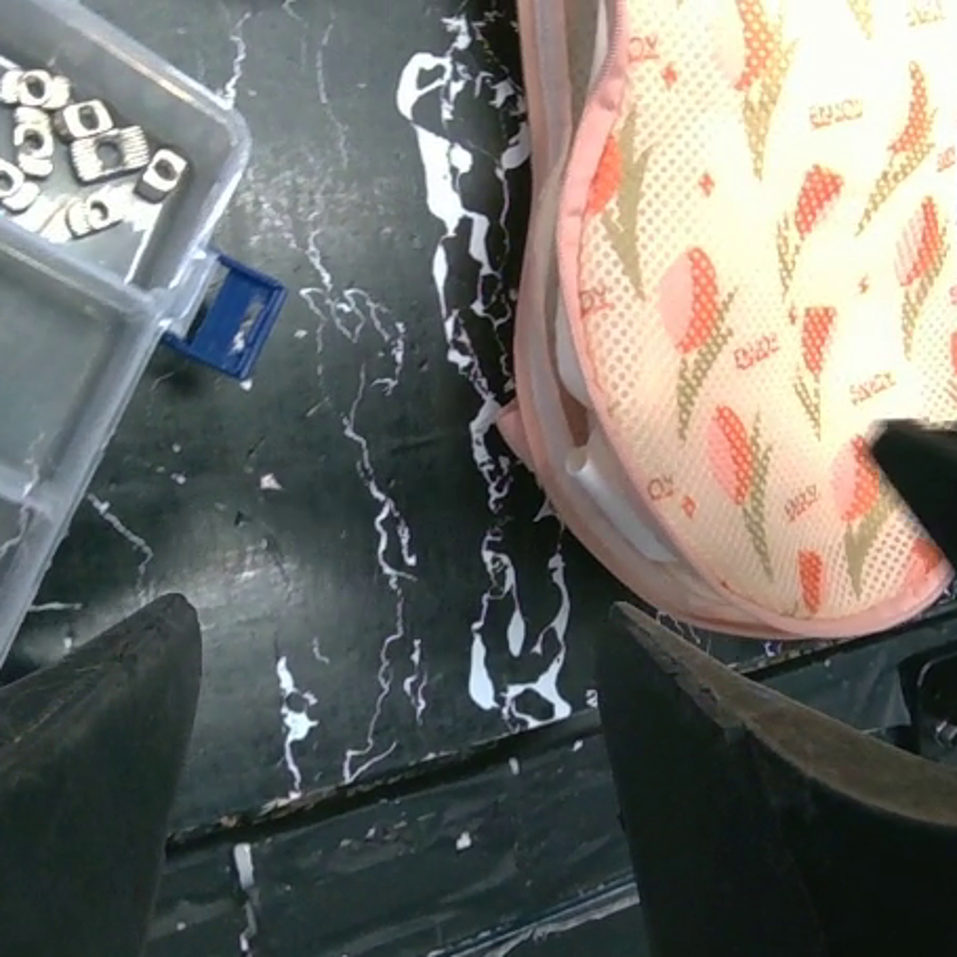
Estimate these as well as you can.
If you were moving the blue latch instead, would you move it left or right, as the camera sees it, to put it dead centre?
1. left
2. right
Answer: 2. right
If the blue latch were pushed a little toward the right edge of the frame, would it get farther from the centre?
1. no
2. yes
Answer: 1. no
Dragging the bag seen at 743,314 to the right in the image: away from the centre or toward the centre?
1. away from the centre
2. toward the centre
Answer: 1. away from the centre
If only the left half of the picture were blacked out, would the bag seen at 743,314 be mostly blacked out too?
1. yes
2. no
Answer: 2. no
